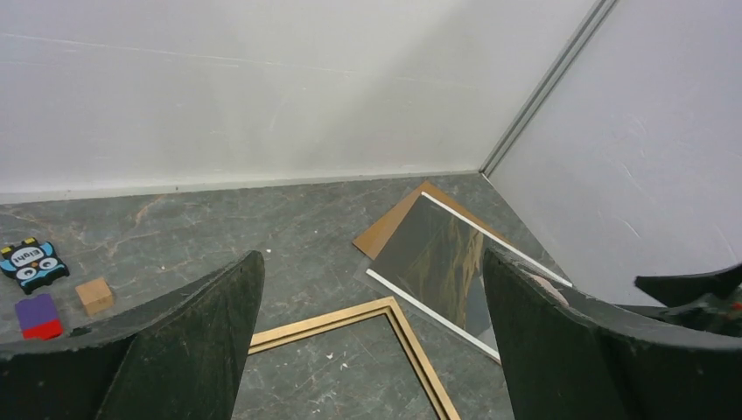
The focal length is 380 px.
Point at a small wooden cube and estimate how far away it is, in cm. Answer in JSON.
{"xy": [96, 297], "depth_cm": 46.6}
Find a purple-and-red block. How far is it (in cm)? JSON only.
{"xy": [37, 314], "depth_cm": 42.8}
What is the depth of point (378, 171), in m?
0.88
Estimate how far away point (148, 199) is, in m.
0.62
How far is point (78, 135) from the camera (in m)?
0.54
